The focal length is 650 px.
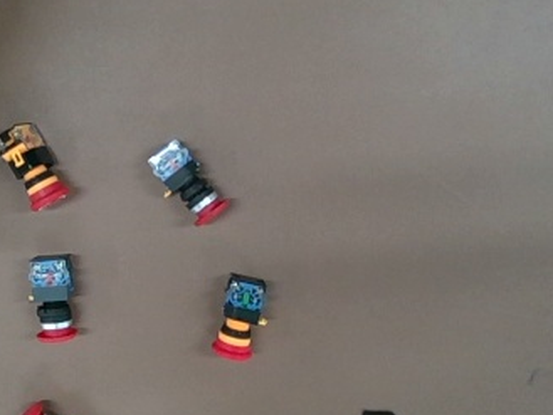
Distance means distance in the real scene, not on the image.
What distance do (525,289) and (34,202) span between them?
47.9 cm

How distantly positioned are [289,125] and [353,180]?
81mm

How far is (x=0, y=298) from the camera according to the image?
0.600m

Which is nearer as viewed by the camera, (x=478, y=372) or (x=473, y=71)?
(x=473, y=71)

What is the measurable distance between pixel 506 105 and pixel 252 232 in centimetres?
26.9

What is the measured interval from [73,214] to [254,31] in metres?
0.240

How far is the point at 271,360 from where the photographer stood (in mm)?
644

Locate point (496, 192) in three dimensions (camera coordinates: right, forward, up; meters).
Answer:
(0.210, 0.650, 0.015)

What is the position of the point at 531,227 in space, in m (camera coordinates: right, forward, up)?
(0.246, 0.660, -0.020)

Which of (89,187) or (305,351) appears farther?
(305,351)

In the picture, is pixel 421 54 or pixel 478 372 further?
pixel 478 372

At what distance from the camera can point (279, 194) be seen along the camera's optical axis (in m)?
0.622

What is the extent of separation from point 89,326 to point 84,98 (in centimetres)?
21.8

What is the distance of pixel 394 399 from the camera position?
66.7 centimetres

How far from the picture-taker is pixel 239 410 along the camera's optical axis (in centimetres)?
64.7

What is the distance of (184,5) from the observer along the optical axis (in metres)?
0.585

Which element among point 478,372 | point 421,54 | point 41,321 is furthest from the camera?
point 478,372

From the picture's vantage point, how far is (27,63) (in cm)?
57.3

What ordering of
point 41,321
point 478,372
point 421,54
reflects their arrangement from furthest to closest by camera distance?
point 478,372, point 421,54, point 41,321

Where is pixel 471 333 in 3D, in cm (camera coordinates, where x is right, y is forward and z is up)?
(19.1, 66.7, -12.5)

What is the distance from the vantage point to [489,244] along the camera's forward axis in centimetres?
65.6

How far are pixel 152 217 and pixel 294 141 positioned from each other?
0.499ft

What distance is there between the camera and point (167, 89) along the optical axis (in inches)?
23.37
